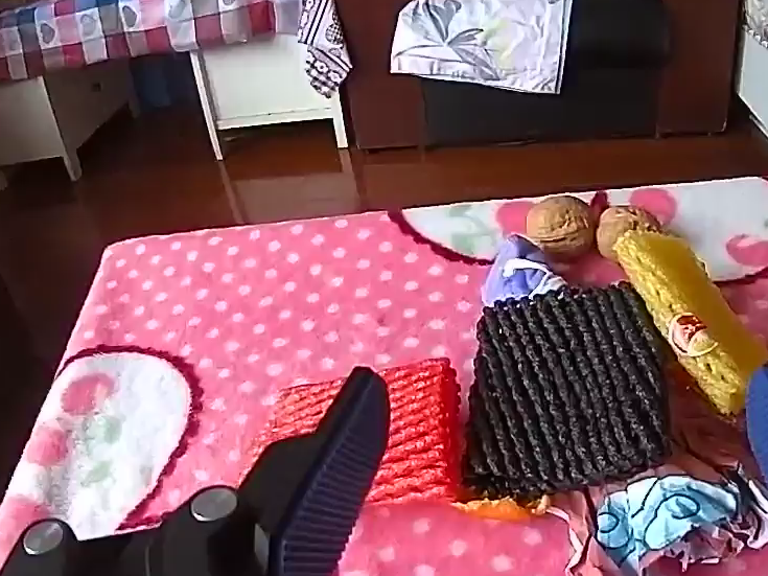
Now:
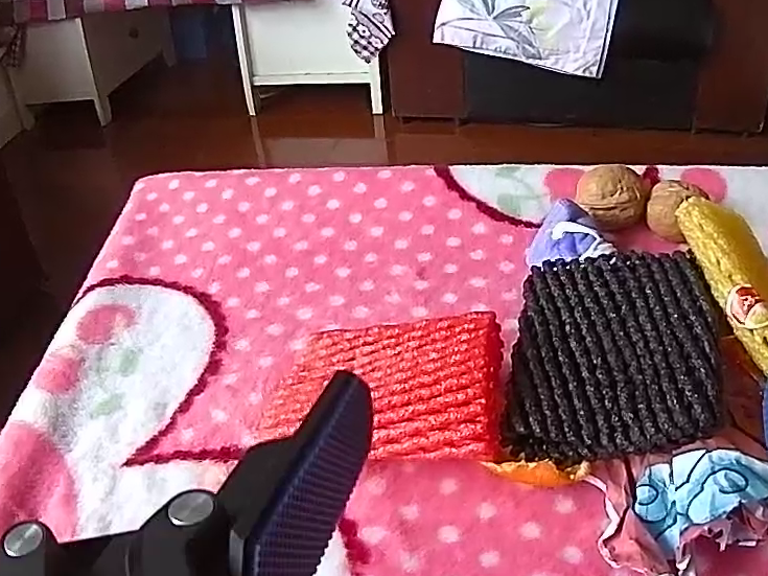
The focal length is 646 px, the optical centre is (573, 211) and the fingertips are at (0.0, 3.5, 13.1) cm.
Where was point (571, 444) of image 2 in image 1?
[530, 481]
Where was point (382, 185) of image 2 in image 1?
[340, 235]
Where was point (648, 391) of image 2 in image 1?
[598, 425]
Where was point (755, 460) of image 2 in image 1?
[706, 483]
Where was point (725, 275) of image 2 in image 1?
[665, 305]
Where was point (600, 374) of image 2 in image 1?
[553, 410]
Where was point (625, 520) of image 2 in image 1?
[588, 548]
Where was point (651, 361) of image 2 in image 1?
[599, 394]
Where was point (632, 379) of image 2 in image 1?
[583, 414]
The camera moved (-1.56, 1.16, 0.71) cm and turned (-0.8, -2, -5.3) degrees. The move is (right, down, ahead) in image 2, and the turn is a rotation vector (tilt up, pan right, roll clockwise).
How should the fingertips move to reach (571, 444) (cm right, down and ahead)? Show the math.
Same point in image 1: (530, 481)
Lens distortion: too large to triangulate
Estimated depth ≈ 20.7 cm
Right of the camera ≈ -0.1 cm
Down from the camera ≈ 7.8 cm
Offset = (right, down, depth) − fingertips = (-0.1, 7.8, 20.7) − (0.0, 3.5, 13.1) = (-0.1, 4.3, 7.6) cm
Between the fingers? no
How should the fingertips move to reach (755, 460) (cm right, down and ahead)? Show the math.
Same point in image 1: (706, 483)
Lens distortion: too large to triangulate
Estimated depth ≈ 18.8 cm
Right of the camera ≈ 5.8 cm
Down from the camera ≈ 7.9 cm
Offset = (right, down, depth) − fingertips = (5.8, 7.9, 18.8) − (0.0, 3.5, 13.1) = (5.8, 4.4, 5.7) cm
Between the fingers? no
